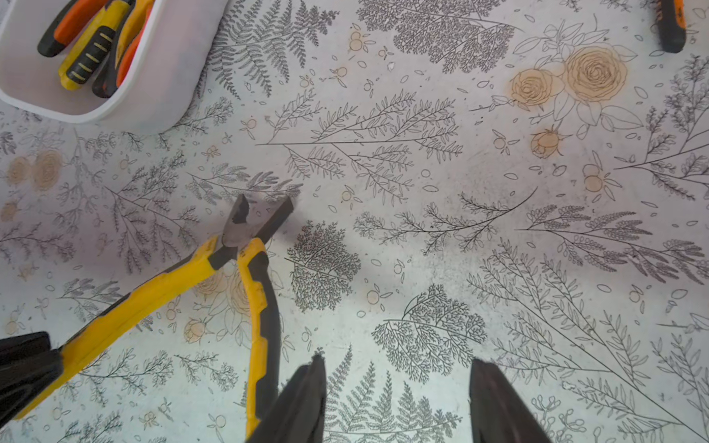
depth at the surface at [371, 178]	0.255 m
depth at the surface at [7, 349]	0.184 m
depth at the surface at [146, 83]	0.273 m
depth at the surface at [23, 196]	0.376 m
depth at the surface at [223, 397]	0.279 m
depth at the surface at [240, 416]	0.272 m
